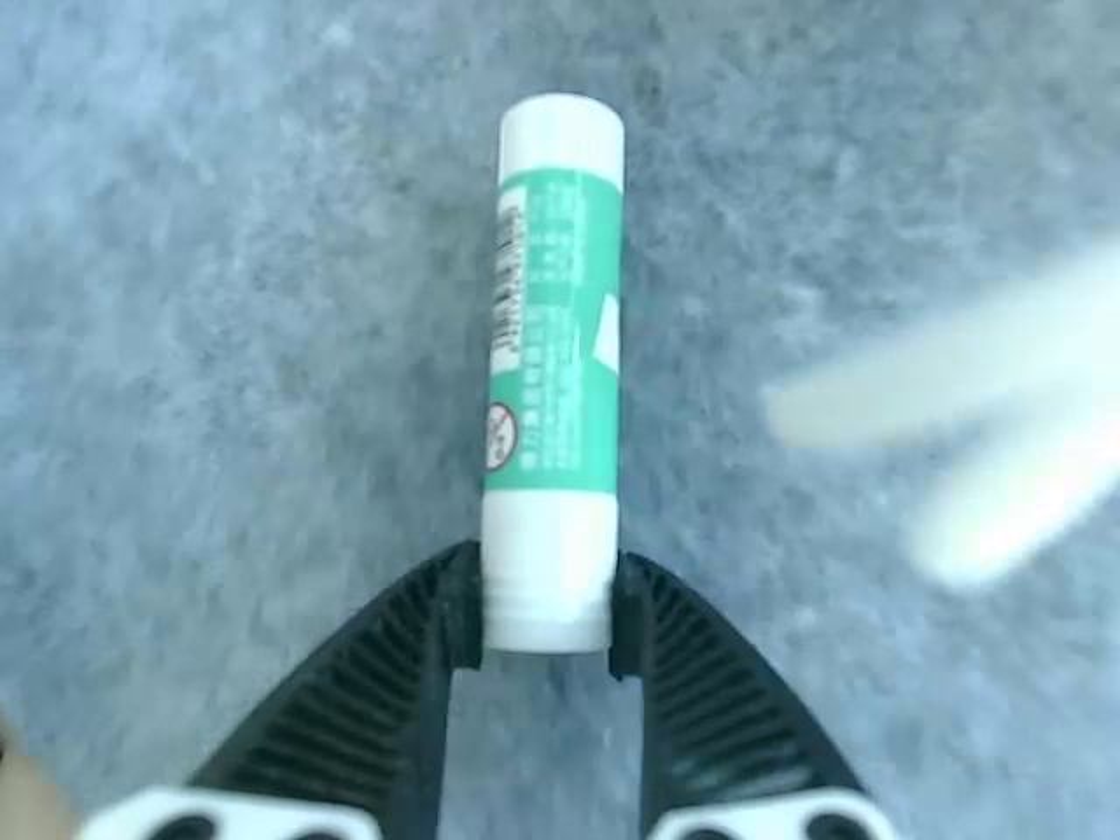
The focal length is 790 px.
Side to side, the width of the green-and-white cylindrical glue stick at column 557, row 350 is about 2 centimetres.
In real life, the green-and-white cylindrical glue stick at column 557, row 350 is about 8 centimetres long.
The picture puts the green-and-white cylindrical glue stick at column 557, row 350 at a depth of 11 centimetres.
